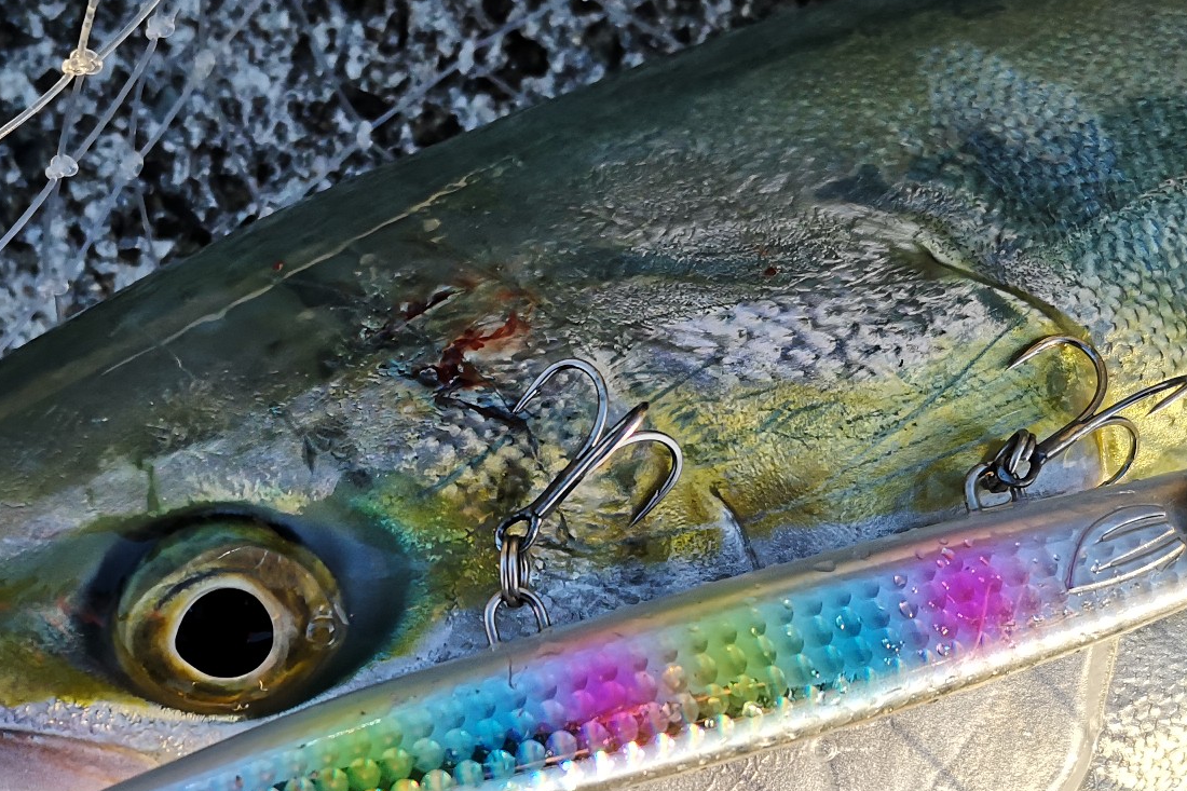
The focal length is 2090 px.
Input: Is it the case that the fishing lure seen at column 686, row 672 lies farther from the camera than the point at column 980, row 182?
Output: No.
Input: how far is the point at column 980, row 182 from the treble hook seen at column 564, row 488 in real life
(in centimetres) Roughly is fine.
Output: 6cm.
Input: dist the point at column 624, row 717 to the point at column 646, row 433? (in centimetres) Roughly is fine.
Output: 3cm.
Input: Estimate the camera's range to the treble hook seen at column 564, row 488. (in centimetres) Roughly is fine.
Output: 21cm.
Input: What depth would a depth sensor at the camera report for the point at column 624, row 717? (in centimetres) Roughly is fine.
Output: 20cm.
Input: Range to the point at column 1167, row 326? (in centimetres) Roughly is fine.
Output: 22cm.
